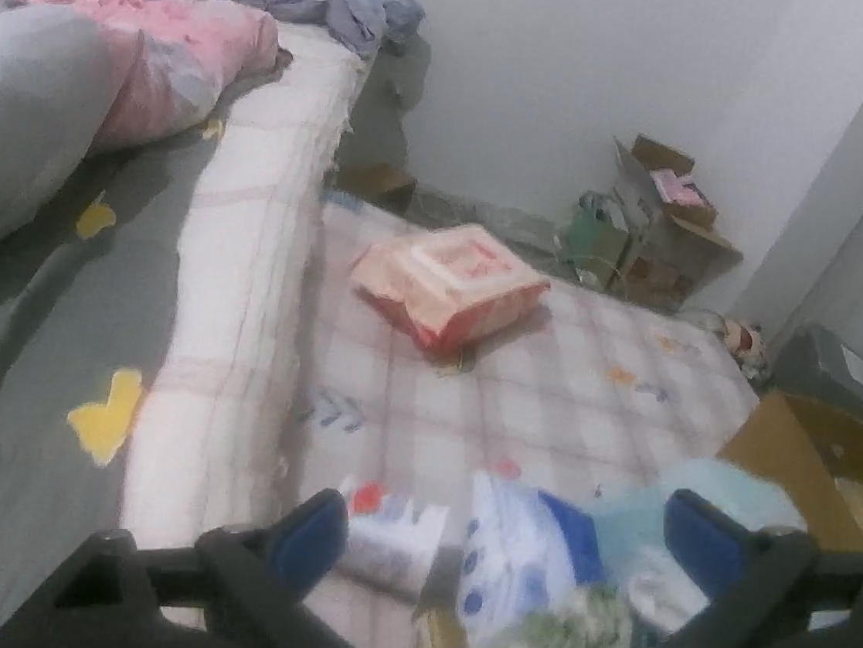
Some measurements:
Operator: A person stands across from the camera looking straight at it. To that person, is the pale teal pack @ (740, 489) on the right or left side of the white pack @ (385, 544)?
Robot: Left
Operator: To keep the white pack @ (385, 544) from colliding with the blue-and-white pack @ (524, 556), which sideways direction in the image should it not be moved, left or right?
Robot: Right
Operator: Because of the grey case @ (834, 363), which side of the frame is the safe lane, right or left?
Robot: Left
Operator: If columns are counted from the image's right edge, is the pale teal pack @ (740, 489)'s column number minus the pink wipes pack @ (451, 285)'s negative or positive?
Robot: Negative
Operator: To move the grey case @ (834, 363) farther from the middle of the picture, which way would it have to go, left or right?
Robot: Right
